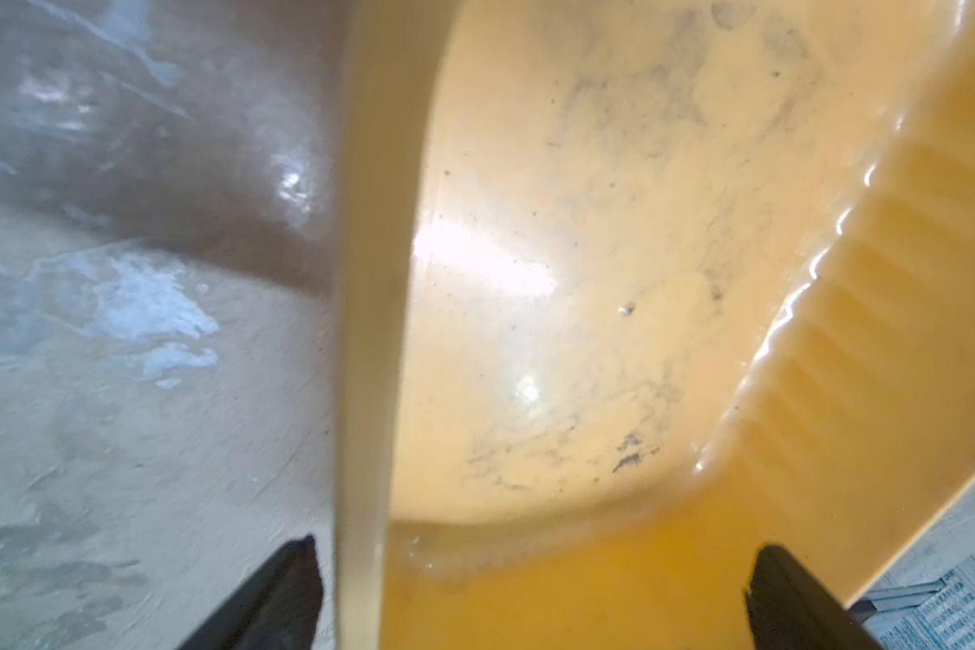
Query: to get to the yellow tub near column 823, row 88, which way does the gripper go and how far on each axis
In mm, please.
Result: 67 mm to the right, 64 mm up and 75 mm forward
